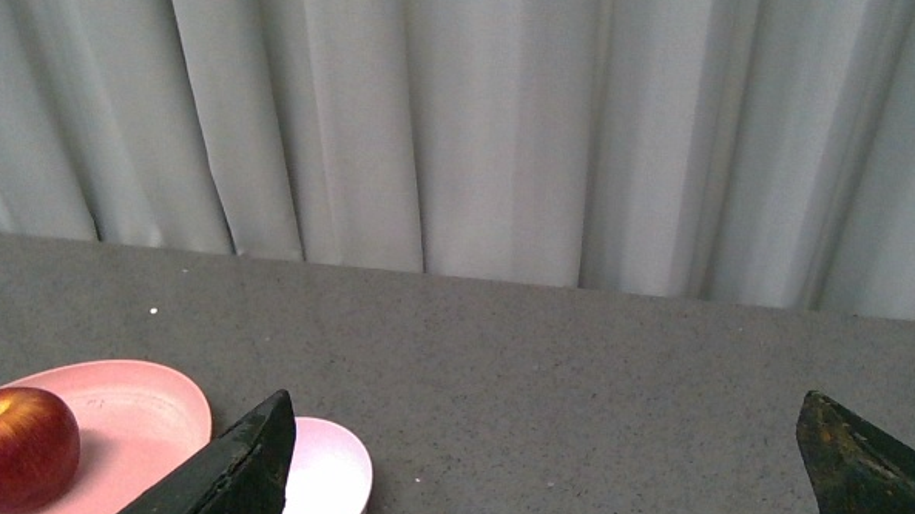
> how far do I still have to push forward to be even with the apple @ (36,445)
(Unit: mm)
Approximately 215 mm.
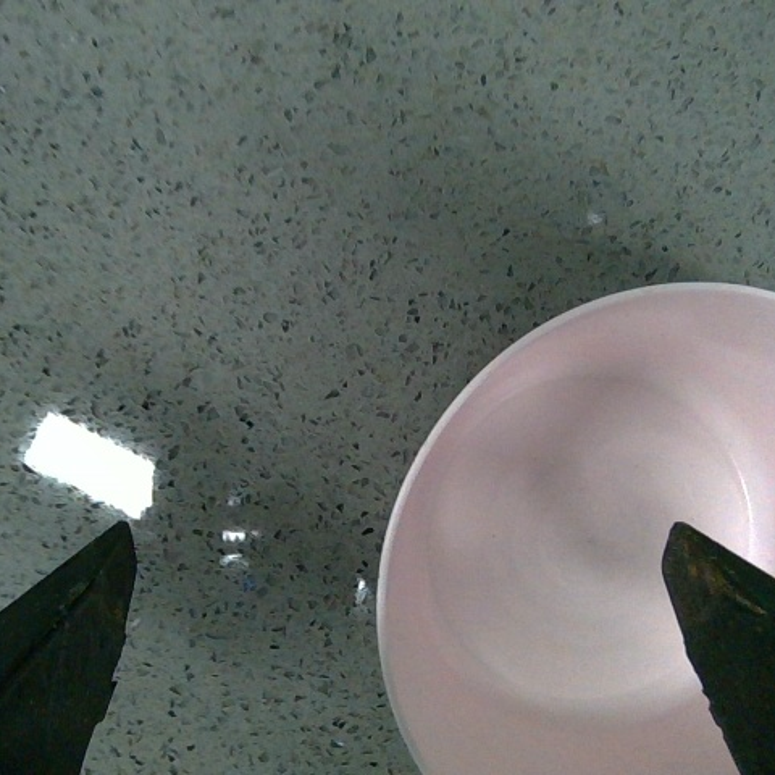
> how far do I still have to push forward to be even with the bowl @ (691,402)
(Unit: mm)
Approximately 56 mm.
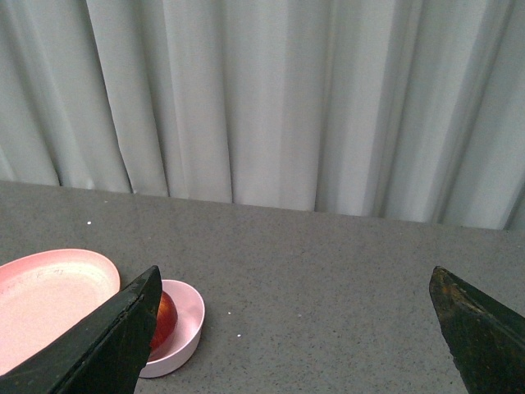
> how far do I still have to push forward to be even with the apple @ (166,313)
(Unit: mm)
Approximately 180 mm.
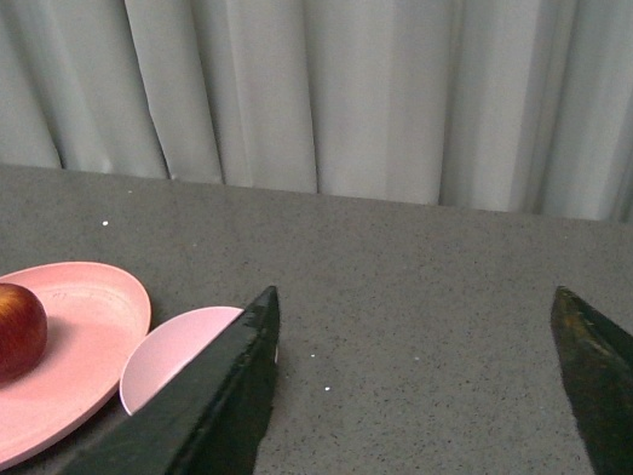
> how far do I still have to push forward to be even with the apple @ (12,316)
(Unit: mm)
Approximately 221 mm.
